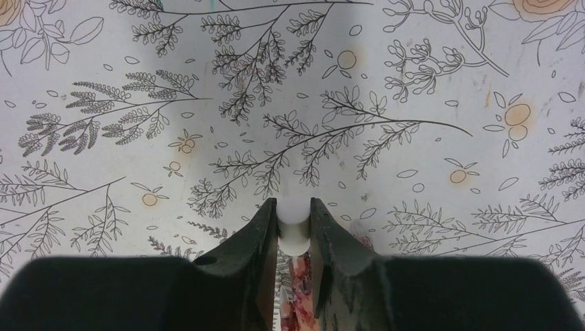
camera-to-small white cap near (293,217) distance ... 4.9 inches
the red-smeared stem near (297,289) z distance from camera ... 6.8 inches
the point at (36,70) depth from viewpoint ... 5.9 inches
